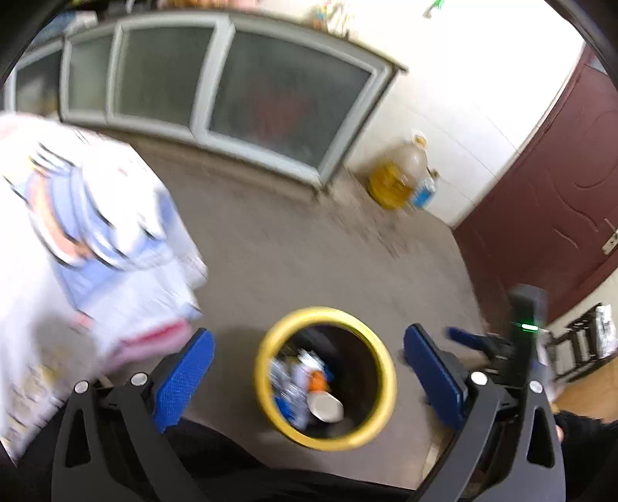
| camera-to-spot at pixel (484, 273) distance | 1248 mm |
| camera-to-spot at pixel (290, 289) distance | 783 mm |
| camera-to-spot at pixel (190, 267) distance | 444 mm |
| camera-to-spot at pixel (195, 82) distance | 646 mm |
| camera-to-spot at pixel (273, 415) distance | 307 mm |
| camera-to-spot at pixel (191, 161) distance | 941 mm |
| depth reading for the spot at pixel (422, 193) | 1364 mm |
